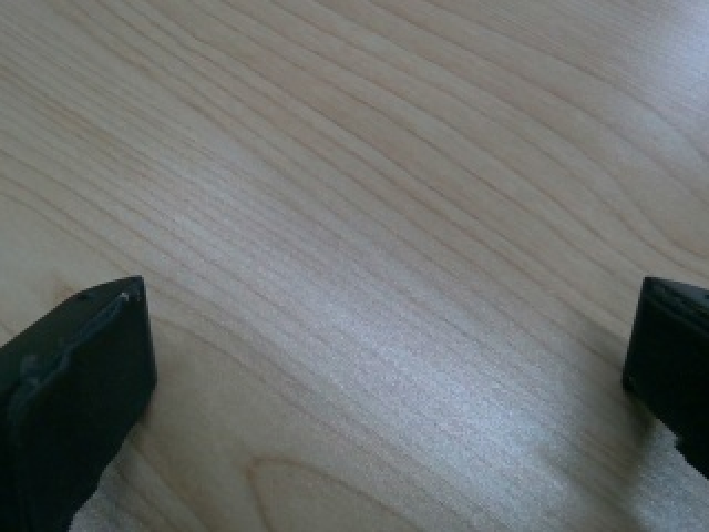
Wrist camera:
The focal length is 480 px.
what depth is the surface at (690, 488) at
About 9.0 cm.
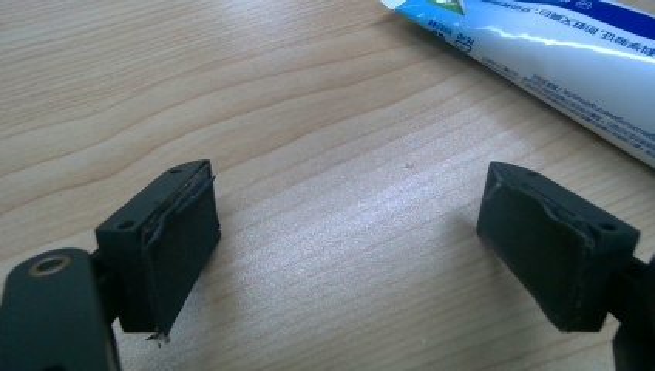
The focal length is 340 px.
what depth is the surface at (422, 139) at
About 11.9 cm.
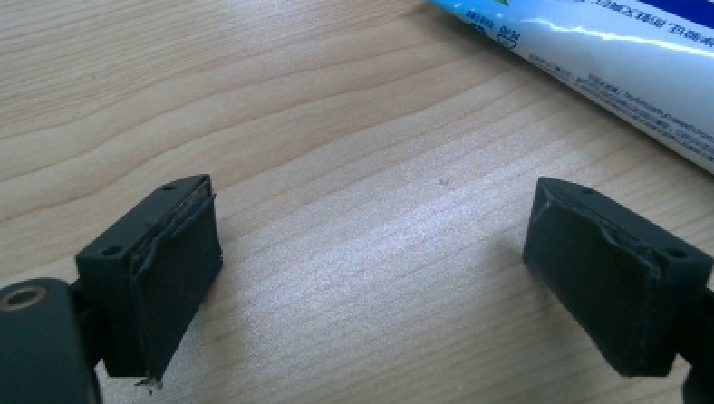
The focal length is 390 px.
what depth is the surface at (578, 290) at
About 7.9 cm.
